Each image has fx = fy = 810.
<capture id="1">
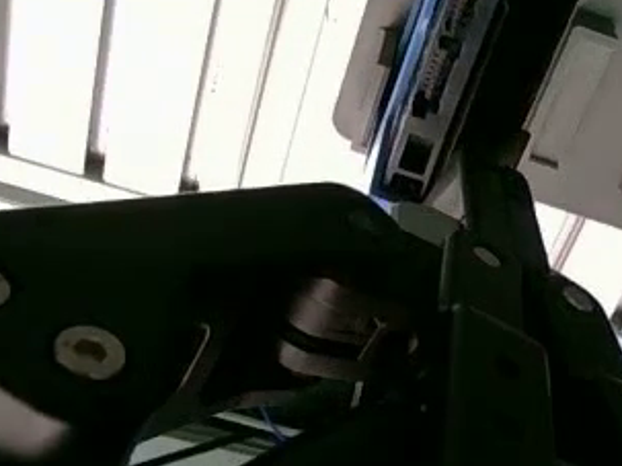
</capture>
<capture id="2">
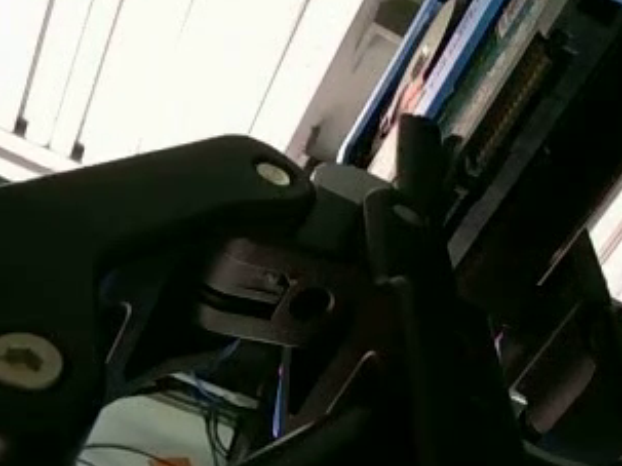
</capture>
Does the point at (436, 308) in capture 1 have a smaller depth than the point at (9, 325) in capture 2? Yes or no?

No.

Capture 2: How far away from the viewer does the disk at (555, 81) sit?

12.2cm.

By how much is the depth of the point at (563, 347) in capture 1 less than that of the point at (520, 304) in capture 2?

2.3cm.

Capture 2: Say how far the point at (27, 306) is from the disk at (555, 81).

8.2cm.

